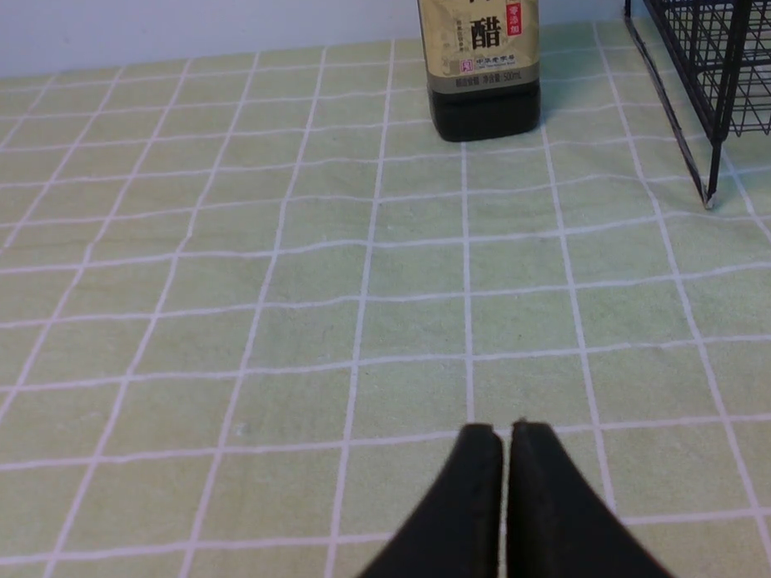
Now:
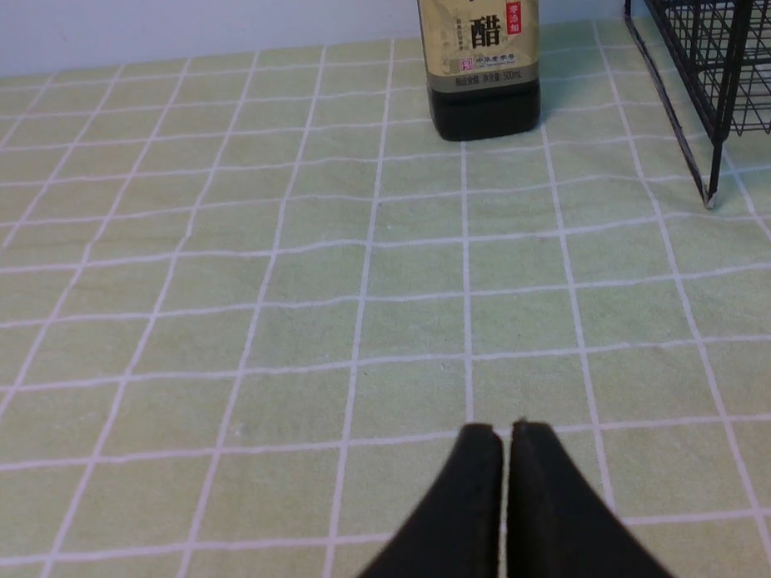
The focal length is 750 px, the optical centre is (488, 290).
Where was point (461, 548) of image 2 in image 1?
on the gripper
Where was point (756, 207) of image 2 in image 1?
[755, 208]
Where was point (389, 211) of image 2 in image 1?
[389, 211]
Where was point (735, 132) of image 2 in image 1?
[734, 132]
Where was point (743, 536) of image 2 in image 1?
[743, 536]
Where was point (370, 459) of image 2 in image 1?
[371, 459]
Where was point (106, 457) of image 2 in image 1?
[108, 457]
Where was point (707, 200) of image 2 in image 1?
[706, 200]
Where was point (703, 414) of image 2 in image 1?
[704, 414]
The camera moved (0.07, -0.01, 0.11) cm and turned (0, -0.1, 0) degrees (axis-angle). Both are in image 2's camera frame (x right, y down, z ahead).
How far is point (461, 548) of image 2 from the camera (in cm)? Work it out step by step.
Match in image 1: it moves with the camera, so can't triangulate
Depth ≈ 7.9 cm
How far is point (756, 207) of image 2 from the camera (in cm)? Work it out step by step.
Match in image 1: (755, 208)
Lens distortion: small
Without the rotation = (755, 208) rotated by (0, 0.1, 0) degrees = (756, 208)
Disparity in y = 208 - 207 = 1 px, too small to triangulate
Depth ≈ 40.3 cm
